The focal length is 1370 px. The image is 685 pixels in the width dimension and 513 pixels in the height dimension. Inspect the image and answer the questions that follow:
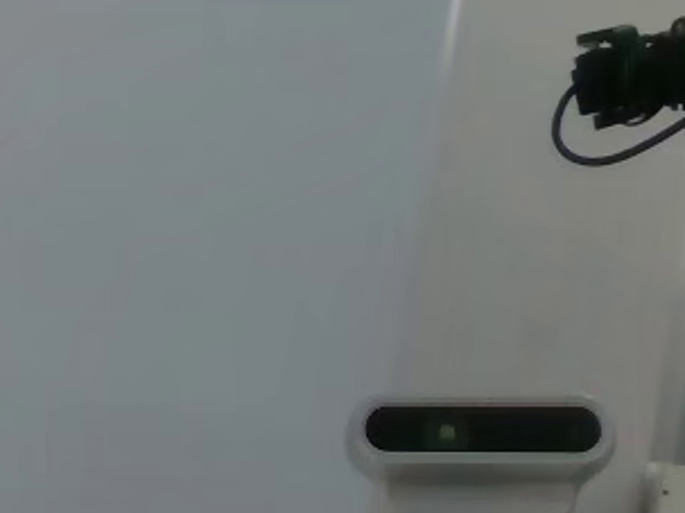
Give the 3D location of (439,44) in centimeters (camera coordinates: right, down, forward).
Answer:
(5.9, -13.2, 88.6)

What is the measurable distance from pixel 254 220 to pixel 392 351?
0.12 m

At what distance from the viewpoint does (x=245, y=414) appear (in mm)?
859

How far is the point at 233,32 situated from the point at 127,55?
0.07 m

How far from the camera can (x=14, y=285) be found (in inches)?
34.26

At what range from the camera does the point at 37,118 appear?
884 mm

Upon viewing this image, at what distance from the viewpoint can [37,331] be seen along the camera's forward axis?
0.87 metres

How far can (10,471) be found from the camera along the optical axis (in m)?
0.86

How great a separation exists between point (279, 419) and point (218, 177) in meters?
0.16

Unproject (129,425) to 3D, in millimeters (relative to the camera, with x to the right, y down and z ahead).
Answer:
(-134, 107, 859)

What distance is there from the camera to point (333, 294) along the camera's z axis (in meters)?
0.87

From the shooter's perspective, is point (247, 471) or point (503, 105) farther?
point (503, 105)

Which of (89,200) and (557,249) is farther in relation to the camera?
(557,249)

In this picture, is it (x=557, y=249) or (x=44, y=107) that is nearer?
(x=44, y=107)

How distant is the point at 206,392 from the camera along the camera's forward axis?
33.88 inches

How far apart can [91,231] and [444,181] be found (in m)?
1.03

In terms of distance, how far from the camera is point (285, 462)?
0.86 m

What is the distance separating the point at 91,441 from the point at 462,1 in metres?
0.38

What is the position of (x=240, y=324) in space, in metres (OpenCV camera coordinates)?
(-0.063, 0.042, 0.865)

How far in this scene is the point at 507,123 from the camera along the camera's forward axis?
1881mm

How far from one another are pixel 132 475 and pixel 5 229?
179 mm
